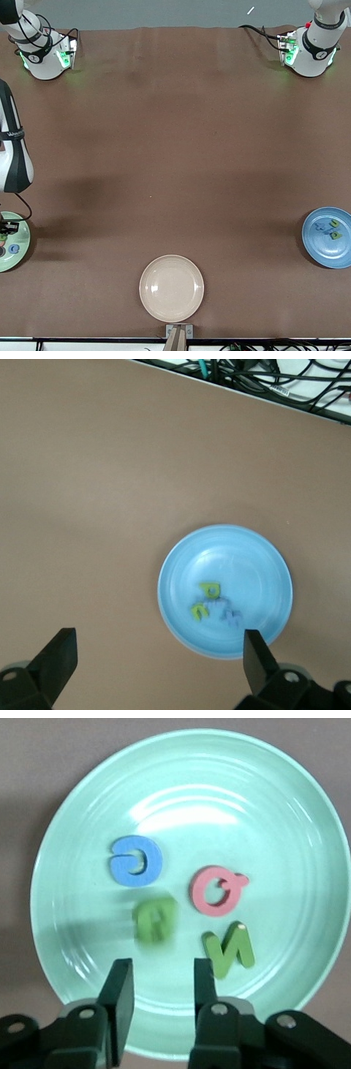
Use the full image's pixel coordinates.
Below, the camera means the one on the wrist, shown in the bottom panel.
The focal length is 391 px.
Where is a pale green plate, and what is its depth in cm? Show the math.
Location: (287, 812)
Endpoints: (38, 956), (340, 821)
Size in the image = √((340 - 38)² + (956 - 821)²) = 331 px
True size ≈ 19.6 cm
Distance from the camera = focal length × true size / size in the image = 391 × 19.6 / 331 = 23.2 cm
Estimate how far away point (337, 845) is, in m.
0.252
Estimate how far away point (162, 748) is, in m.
0.219
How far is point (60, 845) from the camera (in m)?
0.211
